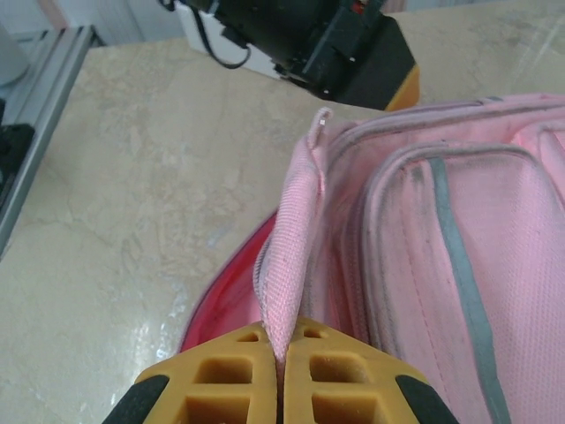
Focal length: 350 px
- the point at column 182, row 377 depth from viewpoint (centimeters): 6.3
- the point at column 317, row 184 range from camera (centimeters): 9.6
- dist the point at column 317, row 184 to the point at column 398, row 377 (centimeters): 5.1
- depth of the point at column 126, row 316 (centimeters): 29.4
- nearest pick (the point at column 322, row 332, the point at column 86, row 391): point at column 322, row 332
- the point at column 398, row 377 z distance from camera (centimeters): 6.3
